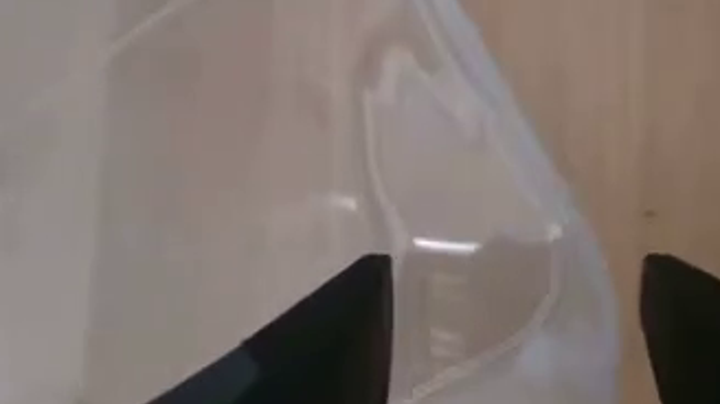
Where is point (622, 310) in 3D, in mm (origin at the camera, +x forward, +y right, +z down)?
(156, 60, 25)

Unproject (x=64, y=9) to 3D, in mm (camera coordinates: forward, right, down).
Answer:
(211, -82, -55)

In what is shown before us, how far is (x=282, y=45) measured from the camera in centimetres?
18.7

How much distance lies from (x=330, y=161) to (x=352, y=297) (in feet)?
0.305

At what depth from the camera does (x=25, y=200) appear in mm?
215

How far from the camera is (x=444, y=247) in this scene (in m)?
0.171

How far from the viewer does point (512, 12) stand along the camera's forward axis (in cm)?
16.5

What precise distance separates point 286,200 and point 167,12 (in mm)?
63

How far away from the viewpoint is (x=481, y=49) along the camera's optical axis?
168 millimetres

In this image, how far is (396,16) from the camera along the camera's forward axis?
17.6 centimetres

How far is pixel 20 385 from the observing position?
0.214m

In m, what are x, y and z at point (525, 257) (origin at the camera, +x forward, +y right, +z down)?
(0.164, 0.039, 0.013)

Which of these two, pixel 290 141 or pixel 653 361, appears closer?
pixel 653 361

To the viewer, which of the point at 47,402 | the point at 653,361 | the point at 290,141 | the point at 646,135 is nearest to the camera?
the point at 653,361

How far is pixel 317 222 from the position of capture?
0.183 m

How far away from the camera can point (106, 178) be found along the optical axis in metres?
0.205

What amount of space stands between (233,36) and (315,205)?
5.0 cm

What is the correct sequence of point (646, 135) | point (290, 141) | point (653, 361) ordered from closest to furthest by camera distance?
point (653, 361)
point (646, 135)
point (290, 141)

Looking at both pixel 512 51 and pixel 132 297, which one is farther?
pixel 132 297

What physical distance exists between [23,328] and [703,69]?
0.193 metres

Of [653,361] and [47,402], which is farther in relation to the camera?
[47,402]

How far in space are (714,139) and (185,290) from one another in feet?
0.451
